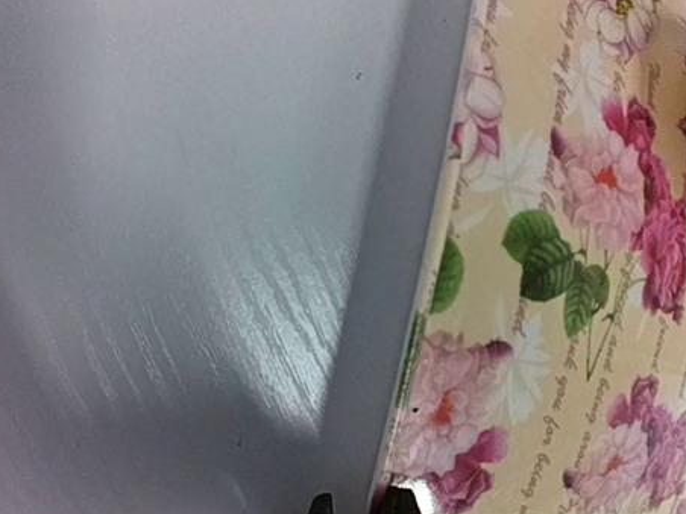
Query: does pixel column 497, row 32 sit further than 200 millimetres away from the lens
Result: no
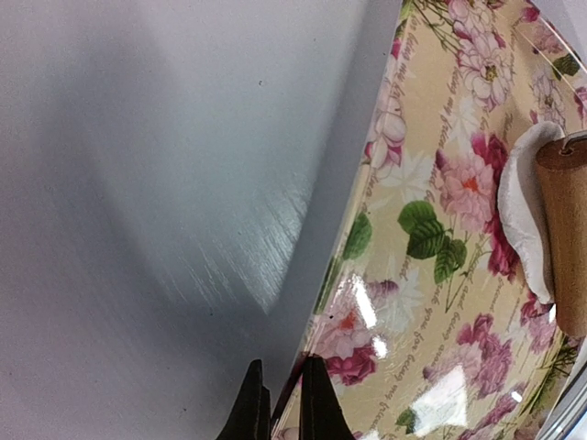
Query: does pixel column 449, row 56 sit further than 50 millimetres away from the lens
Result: yes
